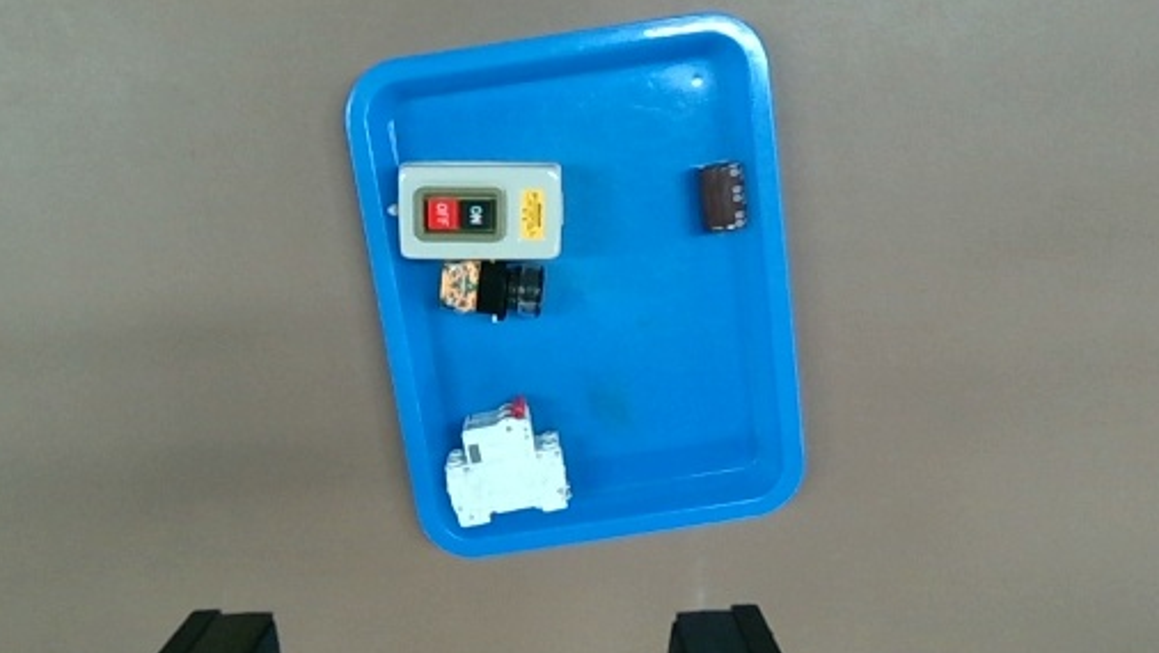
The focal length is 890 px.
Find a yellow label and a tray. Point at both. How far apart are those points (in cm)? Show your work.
Yellow label: at (532, 202), depth: about 52.7 cm
Tray: at (653, 358), depth: about 60.0 cm
Gap across the image: about 12.6 cm
Depth gap = 60.0 - 52.7 = 7.3 cm
Distance = sqrt(gap across the image^2 + depth gap^2) = sqrt(12.6^2 + 7.3^2) = 14.6 cm
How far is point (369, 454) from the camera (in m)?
0.612
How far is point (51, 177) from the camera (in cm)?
56.9
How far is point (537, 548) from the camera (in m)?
0.601
